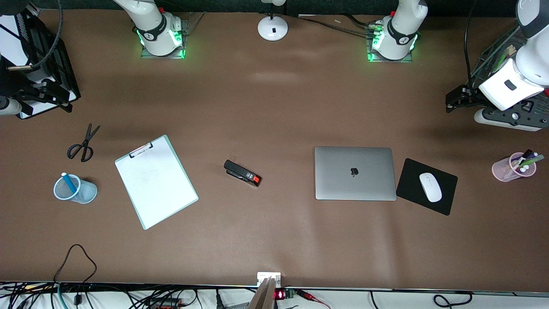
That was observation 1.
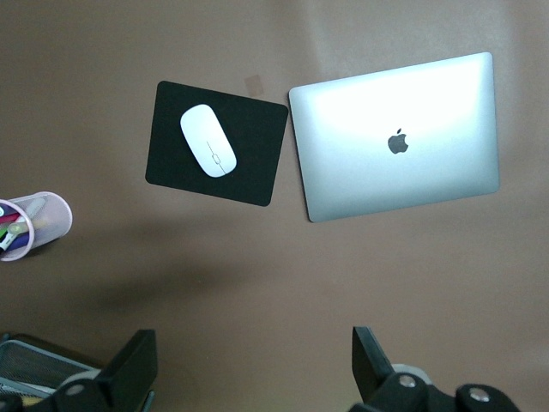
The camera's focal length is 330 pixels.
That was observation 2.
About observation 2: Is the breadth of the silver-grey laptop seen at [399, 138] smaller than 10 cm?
no

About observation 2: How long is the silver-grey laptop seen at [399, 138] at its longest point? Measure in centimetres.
30.0 cm end to end.

